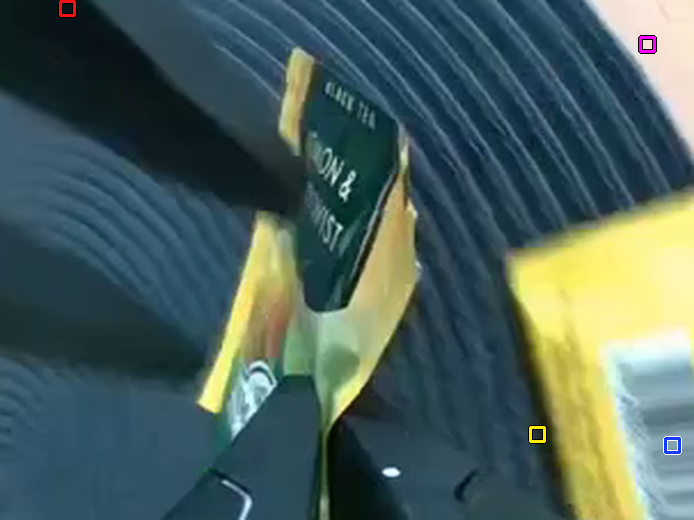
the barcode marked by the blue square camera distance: 4.1in
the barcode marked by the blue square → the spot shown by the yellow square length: 0.8in
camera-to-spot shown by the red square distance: 3.6in
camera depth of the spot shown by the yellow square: 4.8in
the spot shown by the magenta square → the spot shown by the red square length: 3.4in
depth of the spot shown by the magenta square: 4.7in
